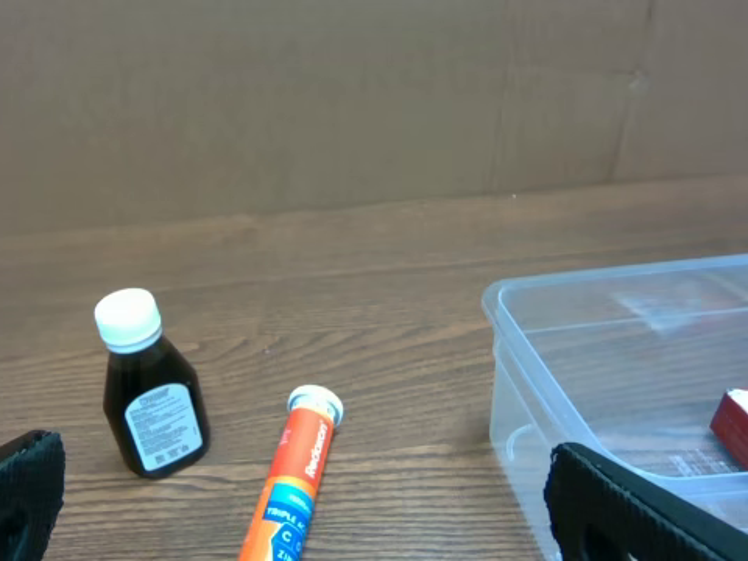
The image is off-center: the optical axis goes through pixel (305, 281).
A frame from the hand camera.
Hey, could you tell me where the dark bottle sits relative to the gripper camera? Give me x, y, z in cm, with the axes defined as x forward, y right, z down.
(26.9, -8.0, 6.6)
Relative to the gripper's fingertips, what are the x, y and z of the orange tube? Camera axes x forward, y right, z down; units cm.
(14.2, -0.9, 7.5)
